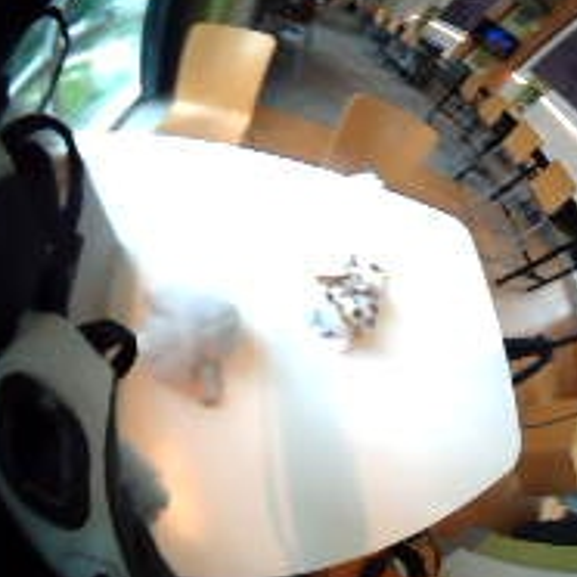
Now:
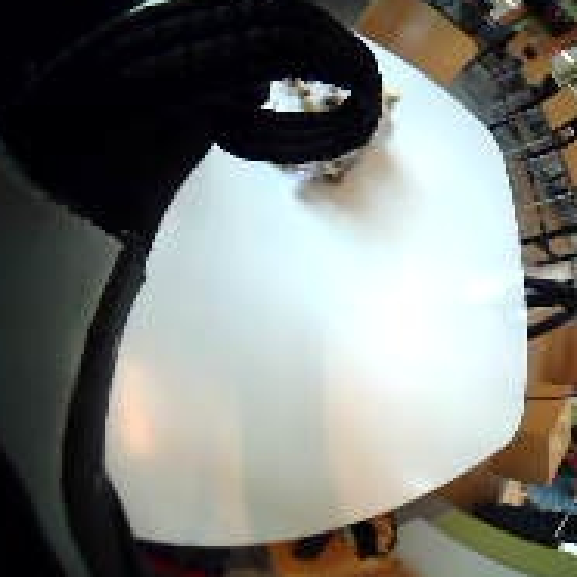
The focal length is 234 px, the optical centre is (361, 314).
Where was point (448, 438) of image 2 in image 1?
[458, 476]
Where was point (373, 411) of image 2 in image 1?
[407, 468]
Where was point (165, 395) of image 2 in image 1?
[294, 484]
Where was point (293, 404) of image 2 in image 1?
[363, 474]
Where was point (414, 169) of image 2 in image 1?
[407, 303]
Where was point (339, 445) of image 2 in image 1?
[391, 491]
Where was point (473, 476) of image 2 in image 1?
[506, 502]
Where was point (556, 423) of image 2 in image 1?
[575, 437]
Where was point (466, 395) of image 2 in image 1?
[466, 446]
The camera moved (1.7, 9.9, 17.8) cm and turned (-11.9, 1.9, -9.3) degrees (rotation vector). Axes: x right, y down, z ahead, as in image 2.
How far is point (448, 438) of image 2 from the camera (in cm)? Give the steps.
Same point in image 1: (458, 476)
Lens distortion: too large to triangulate
Depth ≈ 28.6 cm
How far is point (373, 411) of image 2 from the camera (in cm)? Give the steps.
Same point in image 1: (407, 468)
Lens distortion: too large to triangulate
Depth ≈ 23.4 cm
